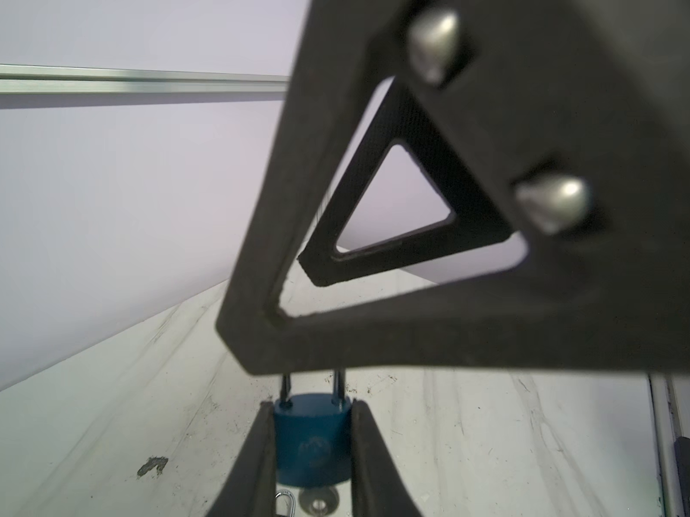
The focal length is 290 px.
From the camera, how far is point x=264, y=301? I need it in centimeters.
Roughly 5.9 centimeters.
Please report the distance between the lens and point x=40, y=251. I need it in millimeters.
Its depth is about 399 millimeters.
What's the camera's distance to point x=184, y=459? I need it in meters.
I'd say 0.331 meters.
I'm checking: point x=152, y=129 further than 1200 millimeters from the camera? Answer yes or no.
No.
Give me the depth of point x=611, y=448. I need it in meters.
Depth: 0.386 meters.
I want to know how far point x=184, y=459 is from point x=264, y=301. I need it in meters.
0.389 meters
